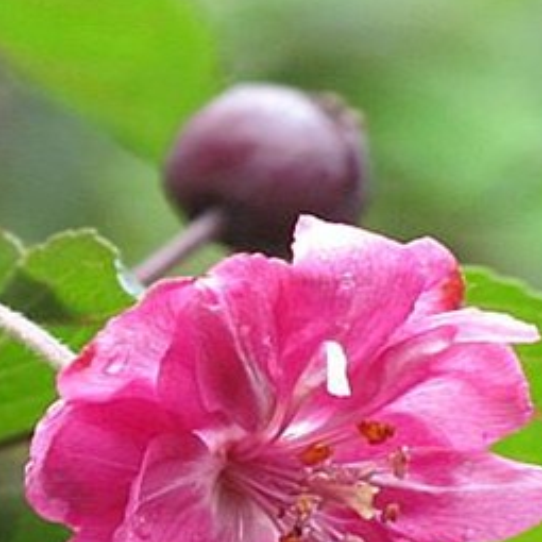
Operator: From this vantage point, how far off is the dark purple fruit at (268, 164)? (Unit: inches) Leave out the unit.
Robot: 13.8
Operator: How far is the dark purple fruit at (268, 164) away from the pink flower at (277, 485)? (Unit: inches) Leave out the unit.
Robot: 2.6
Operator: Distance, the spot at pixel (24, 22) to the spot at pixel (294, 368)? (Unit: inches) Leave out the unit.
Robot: 5.7
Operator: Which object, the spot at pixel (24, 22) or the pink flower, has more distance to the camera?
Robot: spot at pixel (24, 22)
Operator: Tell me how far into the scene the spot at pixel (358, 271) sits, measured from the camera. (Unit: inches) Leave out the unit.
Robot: 11.0
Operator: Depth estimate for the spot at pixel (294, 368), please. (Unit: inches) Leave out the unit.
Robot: 11.2
